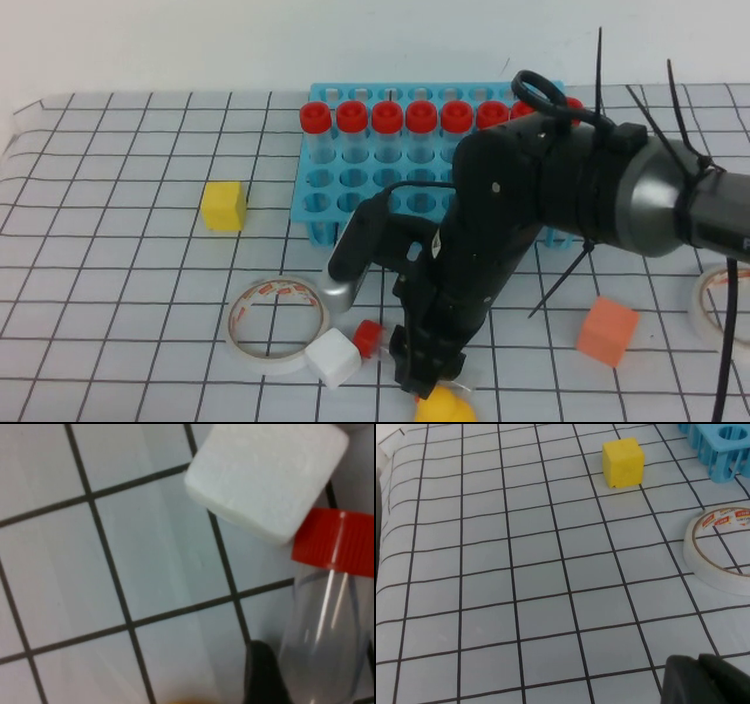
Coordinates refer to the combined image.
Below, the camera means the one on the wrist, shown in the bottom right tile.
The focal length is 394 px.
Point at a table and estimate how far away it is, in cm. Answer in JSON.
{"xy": [530, 586], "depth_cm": 36.2}
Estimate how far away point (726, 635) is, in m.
0.309
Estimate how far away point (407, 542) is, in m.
0.417
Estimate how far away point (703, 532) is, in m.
0.382
